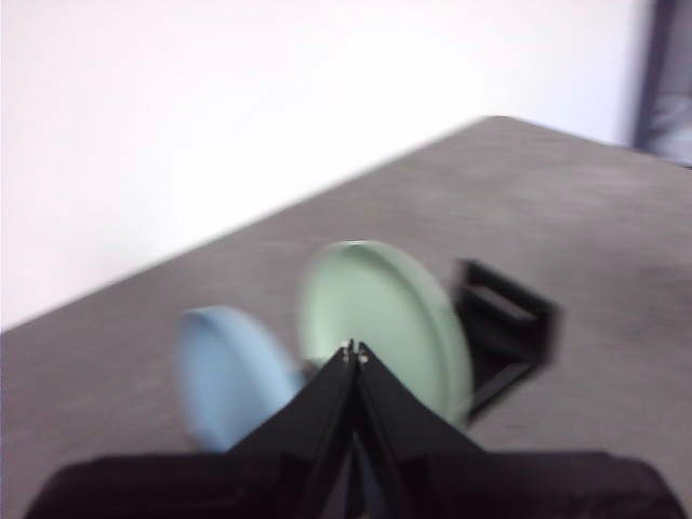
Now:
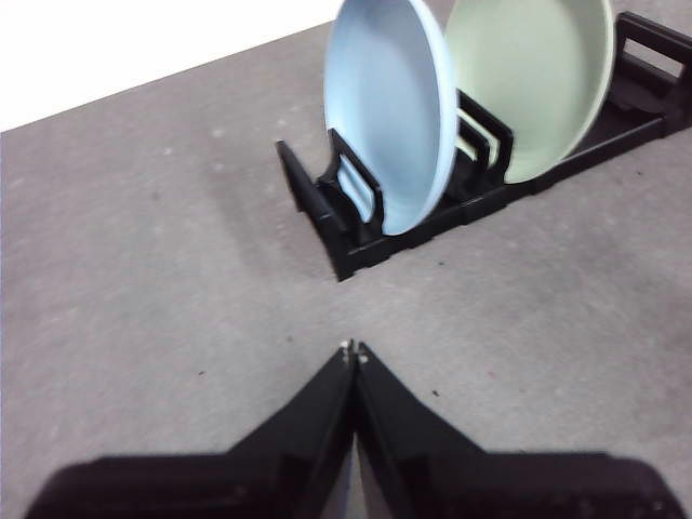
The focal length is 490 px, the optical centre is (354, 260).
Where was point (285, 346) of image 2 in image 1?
out of view
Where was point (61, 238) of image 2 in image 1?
out of view
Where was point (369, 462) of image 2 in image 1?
on the gripper
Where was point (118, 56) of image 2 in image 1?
out of view
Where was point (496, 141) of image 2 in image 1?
hidden
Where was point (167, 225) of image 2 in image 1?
out of view
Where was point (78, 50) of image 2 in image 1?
out of view
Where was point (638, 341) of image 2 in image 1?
out of view
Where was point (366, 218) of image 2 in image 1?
out of view
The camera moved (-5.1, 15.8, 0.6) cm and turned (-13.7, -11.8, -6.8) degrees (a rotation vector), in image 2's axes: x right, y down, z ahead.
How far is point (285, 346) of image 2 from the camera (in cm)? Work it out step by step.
In image 1: out of view, so can't triangulate
Estimated depth ≈ 40.4 cm
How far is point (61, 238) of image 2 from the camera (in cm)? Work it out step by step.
In image 1: out of view, so can't triangulate
Estimated depth ≈ 54.0 cm
